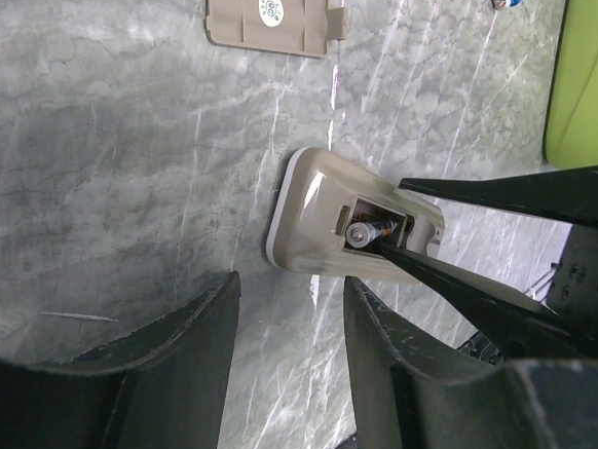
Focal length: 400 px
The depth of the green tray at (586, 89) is 38.8 cm.
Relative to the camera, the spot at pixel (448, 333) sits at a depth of 34.5 cm.
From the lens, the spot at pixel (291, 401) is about 19.7 cm away.
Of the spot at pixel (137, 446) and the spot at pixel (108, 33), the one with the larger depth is the spot at pixel (108, 33).
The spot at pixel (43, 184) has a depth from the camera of 10.2 cm.
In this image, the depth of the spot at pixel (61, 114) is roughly 10.1 cm.
